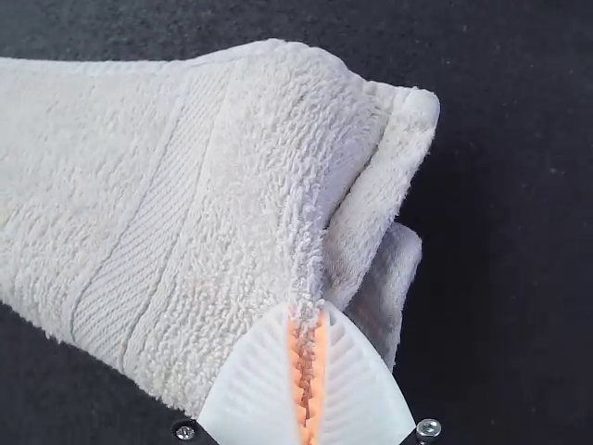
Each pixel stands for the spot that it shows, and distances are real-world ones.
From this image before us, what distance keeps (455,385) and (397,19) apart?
13.2 centimetres

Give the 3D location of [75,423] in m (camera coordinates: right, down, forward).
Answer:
(-0.093, 0.077, 0.175)

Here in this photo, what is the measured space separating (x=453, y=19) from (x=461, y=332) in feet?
0.37

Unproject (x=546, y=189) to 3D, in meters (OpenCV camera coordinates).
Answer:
(0.081, -0.015, 0.152)

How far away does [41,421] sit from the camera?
179 millimetres

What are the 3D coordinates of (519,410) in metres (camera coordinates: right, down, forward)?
(0.068, 0.056, 0.139)

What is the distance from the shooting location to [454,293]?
0.15m

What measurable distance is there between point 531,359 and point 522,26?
0.12 meters

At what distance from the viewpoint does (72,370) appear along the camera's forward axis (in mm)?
180

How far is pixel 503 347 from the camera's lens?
0.476 feet

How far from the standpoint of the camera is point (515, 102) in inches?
6.29

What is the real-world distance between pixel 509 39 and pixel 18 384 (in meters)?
0.25

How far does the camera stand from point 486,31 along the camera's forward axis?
167mm

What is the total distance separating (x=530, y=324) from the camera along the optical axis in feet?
0.47

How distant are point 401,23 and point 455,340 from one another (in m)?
0.12

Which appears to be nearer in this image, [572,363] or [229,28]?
[572,363]

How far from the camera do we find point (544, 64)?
16.0cm

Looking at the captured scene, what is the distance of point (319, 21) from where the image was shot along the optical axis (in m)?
0.18

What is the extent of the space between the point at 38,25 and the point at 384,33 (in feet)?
0.64

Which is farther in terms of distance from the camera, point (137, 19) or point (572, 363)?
point (137, 19)
